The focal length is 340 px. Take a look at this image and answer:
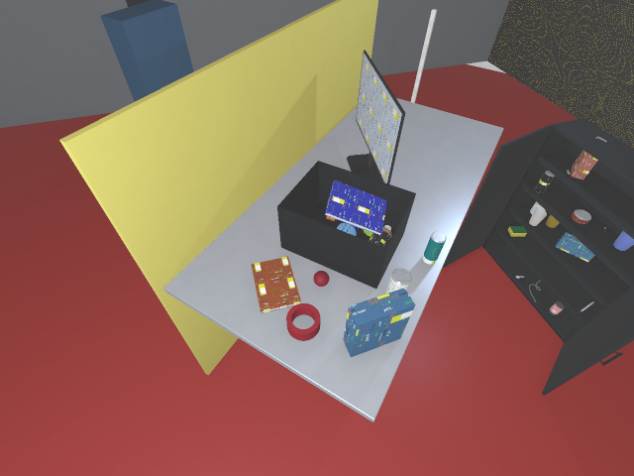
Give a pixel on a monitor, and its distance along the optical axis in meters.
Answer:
(376,124), 1.456 meters

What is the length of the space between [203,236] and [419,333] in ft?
4.649

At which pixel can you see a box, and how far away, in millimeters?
(376, 321), 928 millimeters

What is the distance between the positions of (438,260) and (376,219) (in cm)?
31.0

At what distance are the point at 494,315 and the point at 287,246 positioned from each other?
157.2 centimetres

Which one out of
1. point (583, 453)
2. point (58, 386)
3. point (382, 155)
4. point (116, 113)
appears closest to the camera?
point (116, 113)

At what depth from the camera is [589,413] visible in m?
1.803

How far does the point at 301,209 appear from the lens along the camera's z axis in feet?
4.515

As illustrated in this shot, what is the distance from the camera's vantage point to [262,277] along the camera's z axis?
1.235 metres

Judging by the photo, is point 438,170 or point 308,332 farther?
point 438,170

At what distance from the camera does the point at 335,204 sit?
3.894 ft

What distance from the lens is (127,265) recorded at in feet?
7.831

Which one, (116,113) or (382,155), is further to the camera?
(382,155)

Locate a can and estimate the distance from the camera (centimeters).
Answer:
[399, 280], 110.4 centimeters

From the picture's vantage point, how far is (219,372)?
1912 mm

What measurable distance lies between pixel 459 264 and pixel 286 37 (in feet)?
6.074

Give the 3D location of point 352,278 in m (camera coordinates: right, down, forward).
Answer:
(0.128, 0.146, 1.252)

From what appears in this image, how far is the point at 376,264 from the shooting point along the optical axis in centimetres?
112.9

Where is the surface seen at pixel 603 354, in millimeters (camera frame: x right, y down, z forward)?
(1225, 497, 1466)

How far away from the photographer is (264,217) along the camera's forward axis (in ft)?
4.760
